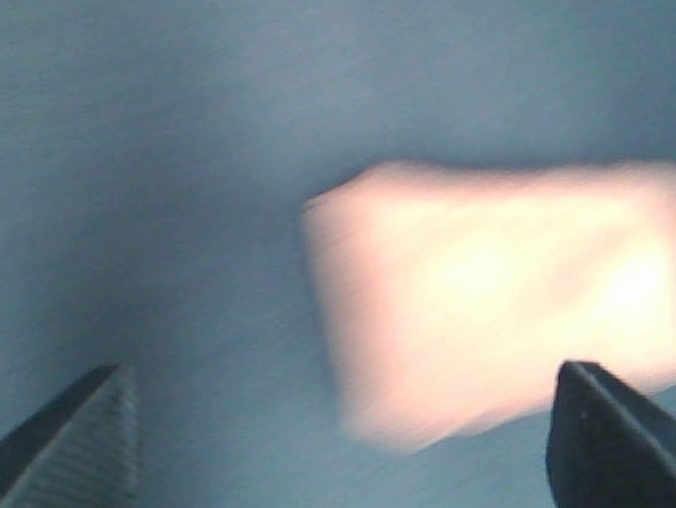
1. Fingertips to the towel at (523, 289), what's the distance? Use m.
About 0.256 metres.
